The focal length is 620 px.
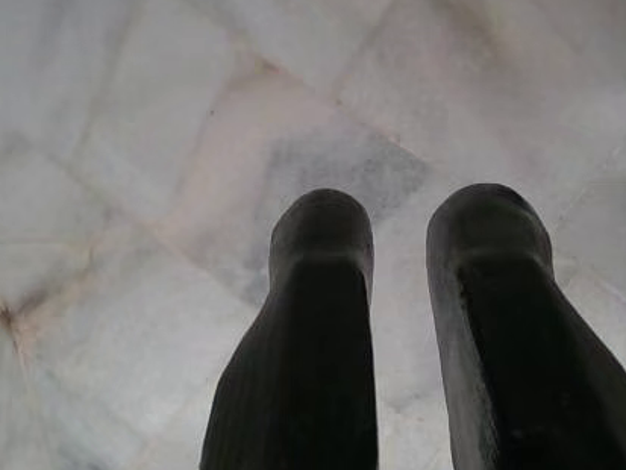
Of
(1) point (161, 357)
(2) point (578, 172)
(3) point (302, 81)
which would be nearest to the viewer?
(2) point (578, 172)

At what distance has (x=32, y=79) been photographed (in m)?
0.759

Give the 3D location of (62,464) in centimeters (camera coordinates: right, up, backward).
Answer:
(-30.2, -27.8, -79.1)

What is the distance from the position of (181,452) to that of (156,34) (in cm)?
47.9

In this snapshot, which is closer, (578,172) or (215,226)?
(578,172)

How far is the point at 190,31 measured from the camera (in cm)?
68.8

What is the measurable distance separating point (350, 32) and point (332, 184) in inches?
6.29

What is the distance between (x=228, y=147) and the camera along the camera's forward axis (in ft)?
2.247

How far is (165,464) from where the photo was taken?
0.746 m

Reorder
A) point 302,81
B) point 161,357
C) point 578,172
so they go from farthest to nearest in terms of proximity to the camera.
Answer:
point 161,357
point 302,81
point 578,172

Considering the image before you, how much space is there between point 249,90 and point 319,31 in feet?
0.325

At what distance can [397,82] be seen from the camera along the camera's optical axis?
0.622 meters

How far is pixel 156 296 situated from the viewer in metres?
0.730

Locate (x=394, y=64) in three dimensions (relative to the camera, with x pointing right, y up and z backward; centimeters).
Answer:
(8.4, 17.5, -62.1)

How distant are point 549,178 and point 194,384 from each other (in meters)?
0.450

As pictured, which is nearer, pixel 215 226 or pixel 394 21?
pixel 394 21

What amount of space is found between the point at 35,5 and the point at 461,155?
54.2 centimetres

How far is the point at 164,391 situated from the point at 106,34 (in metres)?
0.420

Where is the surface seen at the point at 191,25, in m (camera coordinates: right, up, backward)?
(-0.135, 0.234, -0.686)

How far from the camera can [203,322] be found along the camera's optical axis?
71.5cm

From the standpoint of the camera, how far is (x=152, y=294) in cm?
73.2

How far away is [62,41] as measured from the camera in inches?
29.22
